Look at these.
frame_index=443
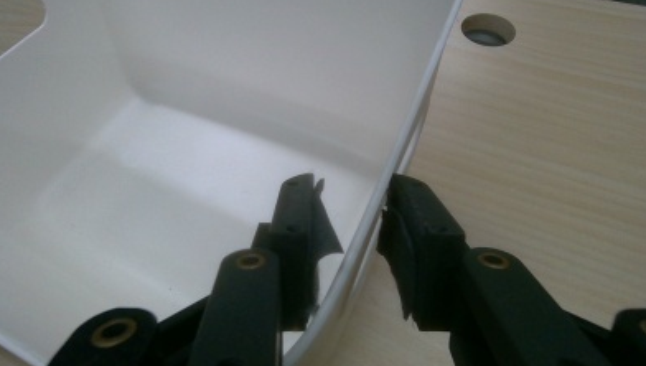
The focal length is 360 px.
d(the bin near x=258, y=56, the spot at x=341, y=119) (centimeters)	7.2
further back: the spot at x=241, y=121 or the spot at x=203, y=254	spot at x=241, y=121
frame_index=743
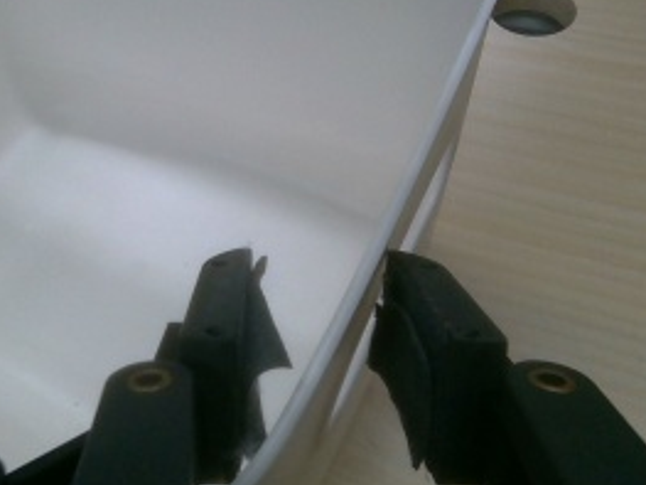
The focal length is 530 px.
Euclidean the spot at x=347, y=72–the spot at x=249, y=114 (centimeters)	5.4
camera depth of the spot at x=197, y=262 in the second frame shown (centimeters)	25.0
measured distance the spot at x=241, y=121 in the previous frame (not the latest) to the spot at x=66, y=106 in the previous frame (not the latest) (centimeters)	12.4
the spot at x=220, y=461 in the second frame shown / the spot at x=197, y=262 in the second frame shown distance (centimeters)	18.3
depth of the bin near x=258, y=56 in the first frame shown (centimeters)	24.4
